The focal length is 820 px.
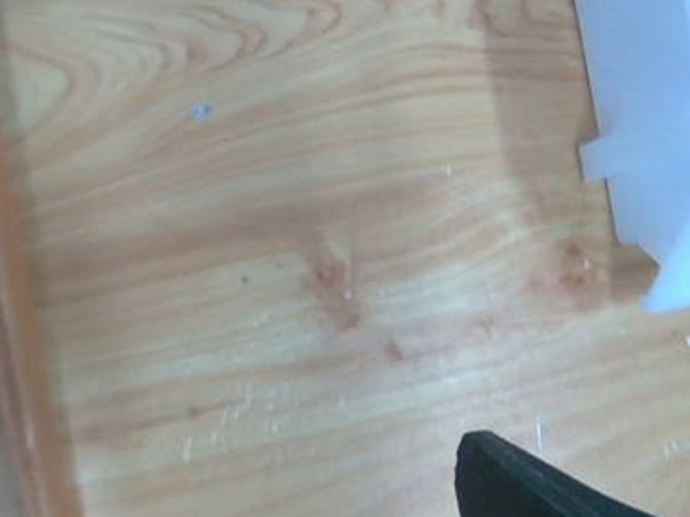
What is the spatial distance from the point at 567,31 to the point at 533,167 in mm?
53

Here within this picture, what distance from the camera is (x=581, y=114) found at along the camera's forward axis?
1.082 ft

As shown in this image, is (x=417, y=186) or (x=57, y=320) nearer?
(x=57, y=320)

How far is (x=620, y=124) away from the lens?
309mm

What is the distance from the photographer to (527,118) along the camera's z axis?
1.064 feet

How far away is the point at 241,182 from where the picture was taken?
0.978ft

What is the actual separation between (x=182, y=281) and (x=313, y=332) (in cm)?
5.1

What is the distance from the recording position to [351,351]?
0.302 metres

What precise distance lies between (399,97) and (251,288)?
0.293ft

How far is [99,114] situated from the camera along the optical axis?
288mm

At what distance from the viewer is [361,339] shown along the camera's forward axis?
0.995 feet

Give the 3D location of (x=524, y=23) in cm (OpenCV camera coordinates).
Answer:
(6.5, -8.7, 32.7)

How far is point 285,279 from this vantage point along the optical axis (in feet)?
0.980

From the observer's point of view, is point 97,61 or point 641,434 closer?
point 97,61

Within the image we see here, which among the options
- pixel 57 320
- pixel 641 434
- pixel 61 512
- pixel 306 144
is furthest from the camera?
pixel 641 434

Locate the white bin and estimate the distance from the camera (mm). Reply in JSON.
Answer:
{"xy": [656, 103], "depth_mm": 281}

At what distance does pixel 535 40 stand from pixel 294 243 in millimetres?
119

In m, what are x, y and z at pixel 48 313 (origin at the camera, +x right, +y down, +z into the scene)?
(-0.105, 0.019, 0.278)
